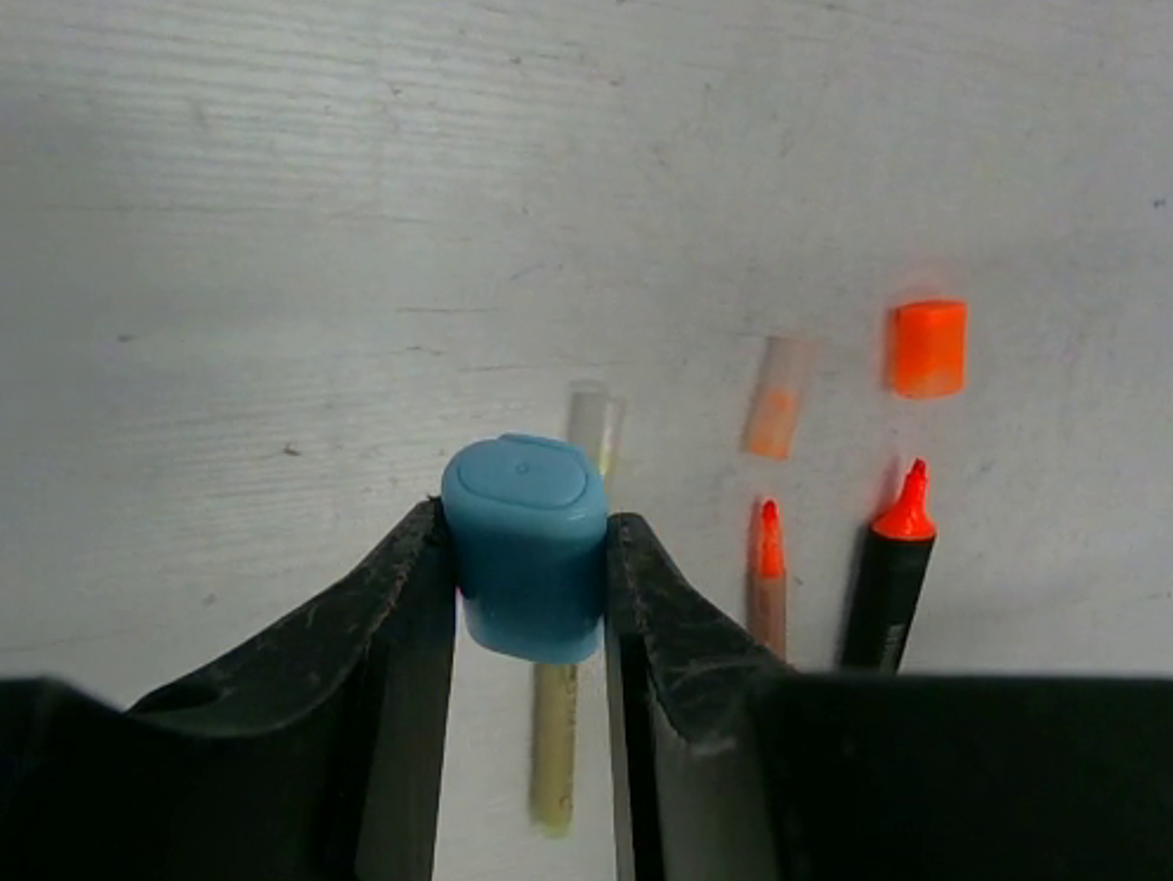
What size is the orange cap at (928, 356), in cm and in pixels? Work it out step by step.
Physical size ≈ 3.3 cm
Endpoints: (928, 301), (928, 397)
Apparent size = 397 − 301 = 96 px
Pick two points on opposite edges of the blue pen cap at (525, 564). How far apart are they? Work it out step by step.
Physical size ≈ 3.7 cm
Endpoints: (525, 435), (525, 657)
Apparent size = 657 − 435 = 222 px
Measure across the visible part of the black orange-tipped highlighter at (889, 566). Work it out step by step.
Physical size ≈ 2.4 cm
Endpoints: (859, 558), (923, 575)
Apparent size = √((923 − 859)² + (575 − 558)²) = 66 px
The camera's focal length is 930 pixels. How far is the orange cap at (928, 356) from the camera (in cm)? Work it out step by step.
Distance from the camera = focal length × physical size / apparent size = 930 × 3.3 / 96 = 32.0 cm
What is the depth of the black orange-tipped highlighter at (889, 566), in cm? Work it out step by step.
Distance from the camera = focal length × physical size / apparent size = 930 × 2.4 / 66 = 33.8 cm
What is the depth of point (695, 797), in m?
0.049
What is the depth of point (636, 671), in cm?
8.4
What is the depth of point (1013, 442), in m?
0.366
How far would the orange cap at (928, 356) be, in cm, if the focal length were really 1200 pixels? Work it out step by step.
Distance from the camera = focal length × physical size / apparent size = 1200 × 3.3 / 96 = 41.2 cm
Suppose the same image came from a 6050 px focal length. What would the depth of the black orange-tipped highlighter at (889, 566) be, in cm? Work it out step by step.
Distance from the camera = focal length × physical size / apparent size = 6050 × 2.4 / 66 = 220.0 cm
